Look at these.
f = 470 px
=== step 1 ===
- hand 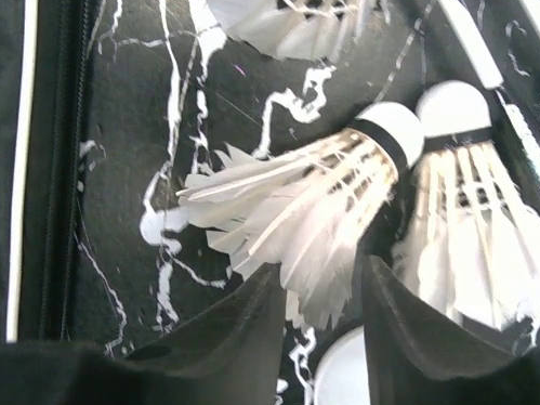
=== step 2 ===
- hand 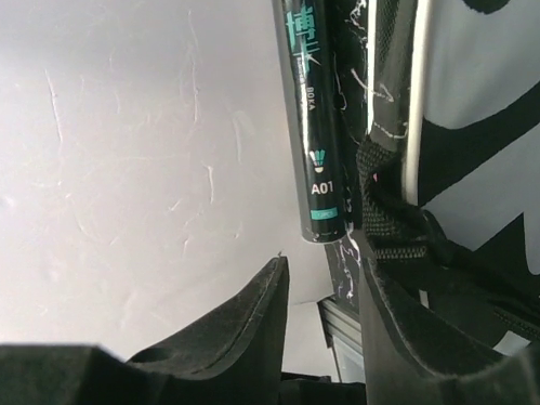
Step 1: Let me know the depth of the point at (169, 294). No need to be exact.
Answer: 19 cm.
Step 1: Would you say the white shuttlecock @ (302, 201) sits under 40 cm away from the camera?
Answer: yes
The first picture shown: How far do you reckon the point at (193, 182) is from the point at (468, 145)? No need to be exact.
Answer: roughly 10 cm
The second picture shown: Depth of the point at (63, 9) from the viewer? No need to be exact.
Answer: Its depth is about 66 cm.
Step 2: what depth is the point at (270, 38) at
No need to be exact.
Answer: That's 77 cm.
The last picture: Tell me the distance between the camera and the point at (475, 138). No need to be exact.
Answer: 13 cm or so.
